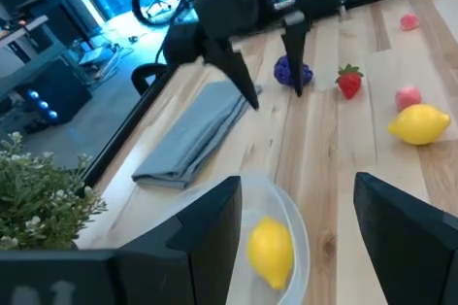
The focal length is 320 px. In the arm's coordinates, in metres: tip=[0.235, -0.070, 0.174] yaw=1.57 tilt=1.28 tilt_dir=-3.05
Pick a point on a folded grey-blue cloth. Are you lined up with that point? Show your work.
Folded grey-blue cloth: pixel (191, 137)
Where the gripper would land, going straight down: below the image
Error right in the image ≈ -0.185 m
Error up in the image ≈ 0.307 m
Image right, in the arm's axes = (cos(yaw), sin(yaw)) = (cos(1.57), sin(1.57)) = (0.001, 1.000)
Image up, in the arm's axes = (-sin(yaw), cos(yaw)) = (-1.000, 0.001)
Move = error right · image right + error up · image up = -0.185 · (0.001, 1.000) + 0.307 · (-1.000, 0.001) = (-0.307, -0.185) m
New position = tip + move = (0.235, -0.070) + (-0.307, -0.185) = (-0.072, -0.255) m
Distance to move = √((-0.307)² + (-0.185)²) = 0.358 m
Lined up (within 0.02 m)? 0.358 ≥ 0.02, so no
